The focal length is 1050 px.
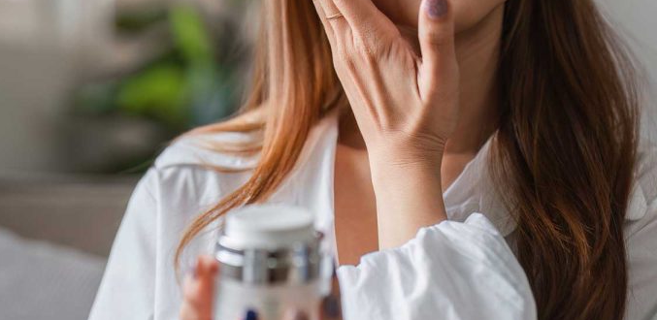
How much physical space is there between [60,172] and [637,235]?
2.40 m

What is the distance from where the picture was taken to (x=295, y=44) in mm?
1087

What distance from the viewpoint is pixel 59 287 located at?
4.94 feet

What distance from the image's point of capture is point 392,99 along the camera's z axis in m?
0.86

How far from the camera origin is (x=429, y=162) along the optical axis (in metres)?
0.85

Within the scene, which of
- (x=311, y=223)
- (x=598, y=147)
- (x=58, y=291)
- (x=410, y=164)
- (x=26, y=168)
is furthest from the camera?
(x=26, y=168)

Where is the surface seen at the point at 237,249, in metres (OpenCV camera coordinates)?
(-0.05, 0.05, 0.57)

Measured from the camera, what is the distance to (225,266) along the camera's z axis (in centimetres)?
57

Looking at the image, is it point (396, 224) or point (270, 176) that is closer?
point (396, 224)

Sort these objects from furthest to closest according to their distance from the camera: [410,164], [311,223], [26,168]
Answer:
[26,168]
[410,164]
[311,223]

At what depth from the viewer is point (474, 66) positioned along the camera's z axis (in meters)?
1.03

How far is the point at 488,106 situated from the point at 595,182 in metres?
0.16

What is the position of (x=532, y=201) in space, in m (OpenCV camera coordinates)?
(0.19, 0.04, 0.96)

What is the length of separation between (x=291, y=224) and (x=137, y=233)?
0.50m

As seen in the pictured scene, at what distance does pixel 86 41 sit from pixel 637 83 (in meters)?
2.38

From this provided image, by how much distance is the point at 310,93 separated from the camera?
1.09 metres

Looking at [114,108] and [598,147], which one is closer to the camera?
[598,147]

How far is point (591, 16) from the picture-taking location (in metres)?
1.08

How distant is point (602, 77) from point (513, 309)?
39 centimetres

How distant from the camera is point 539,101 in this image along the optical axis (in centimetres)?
103

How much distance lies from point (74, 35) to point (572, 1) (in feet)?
7.67

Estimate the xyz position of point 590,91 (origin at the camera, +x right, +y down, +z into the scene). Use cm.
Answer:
(26, -7, 104)
